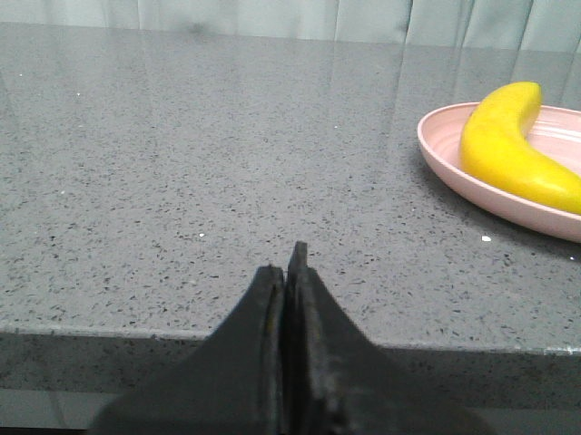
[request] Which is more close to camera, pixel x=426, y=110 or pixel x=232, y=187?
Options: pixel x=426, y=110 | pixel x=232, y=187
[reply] pixel x=232, y=187
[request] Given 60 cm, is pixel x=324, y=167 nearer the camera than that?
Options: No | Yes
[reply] Yes
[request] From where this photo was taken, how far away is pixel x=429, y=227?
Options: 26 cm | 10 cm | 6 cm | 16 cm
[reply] 26 cm
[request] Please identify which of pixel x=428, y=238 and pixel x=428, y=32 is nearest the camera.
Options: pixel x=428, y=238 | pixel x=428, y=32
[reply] pixel x=428, y=238
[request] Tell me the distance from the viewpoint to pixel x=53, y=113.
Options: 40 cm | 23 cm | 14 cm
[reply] 40 cm
